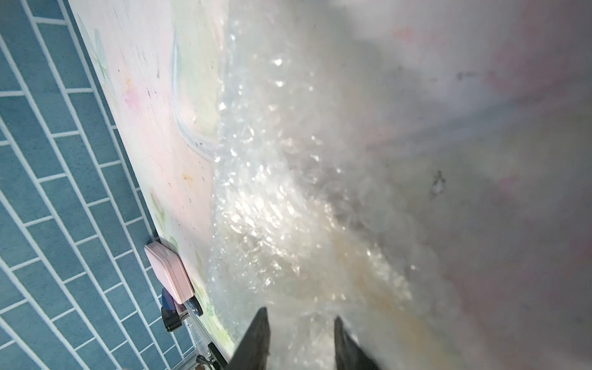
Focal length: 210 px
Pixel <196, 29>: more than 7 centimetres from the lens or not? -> Yes
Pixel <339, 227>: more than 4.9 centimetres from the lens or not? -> Yes
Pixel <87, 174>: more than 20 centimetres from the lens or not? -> Yes
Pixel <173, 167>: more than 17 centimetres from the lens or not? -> Yes
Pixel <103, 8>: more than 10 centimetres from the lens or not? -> Yes
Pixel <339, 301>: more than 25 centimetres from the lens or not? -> No
